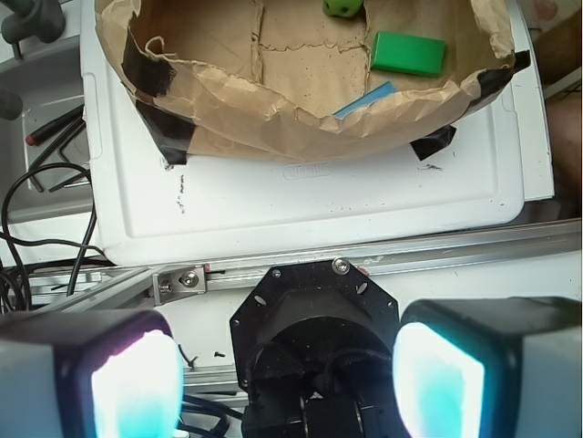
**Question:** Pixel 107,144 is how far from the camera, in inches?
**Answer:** Pixel 107,144 sits about 11.6 in away.

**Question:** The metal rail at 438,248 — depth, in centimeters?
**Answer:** 30.5 cm from the camera.

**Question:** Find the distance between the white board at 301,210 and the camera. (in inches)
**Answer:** Its depth is about 11.9 in.

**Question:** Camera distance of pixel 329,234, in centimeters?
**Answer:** Depth: 30.1 cm.

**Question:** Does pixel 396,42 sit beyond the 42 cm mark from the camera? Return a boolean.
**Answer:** False

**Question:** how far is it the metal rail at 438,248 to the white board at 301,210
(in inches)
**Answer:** They're about 5.8 in apart.

